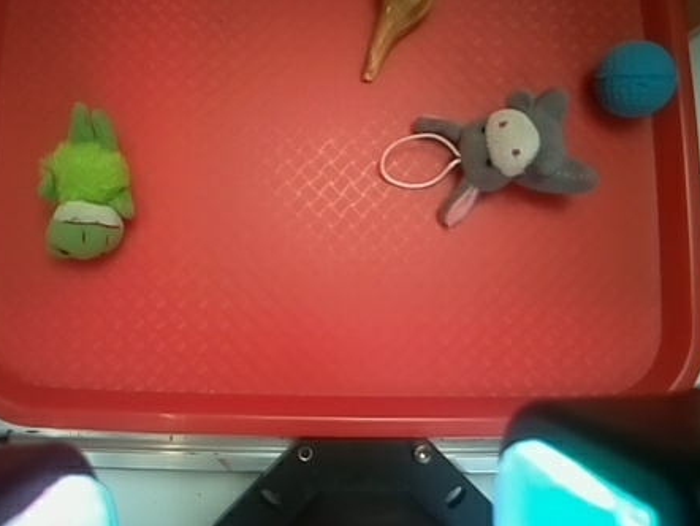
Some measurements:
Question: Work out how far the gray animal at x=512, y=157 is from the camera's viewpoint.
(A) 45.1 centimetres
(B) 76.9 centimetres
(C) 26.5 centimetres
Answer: C

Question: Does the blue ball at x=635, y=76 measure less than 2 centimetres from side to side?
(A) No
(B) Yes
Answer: A

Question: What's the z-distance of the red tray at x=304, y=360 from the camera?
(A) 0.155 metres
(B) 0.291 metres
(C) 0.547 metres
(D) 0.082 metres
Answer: B

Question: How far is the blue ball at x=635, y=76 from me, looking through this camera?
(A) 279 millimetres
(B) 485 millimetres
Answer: A

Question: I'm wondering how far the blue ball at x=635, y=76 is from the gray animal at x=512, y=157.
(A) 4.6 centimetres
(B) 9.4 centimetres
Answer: B

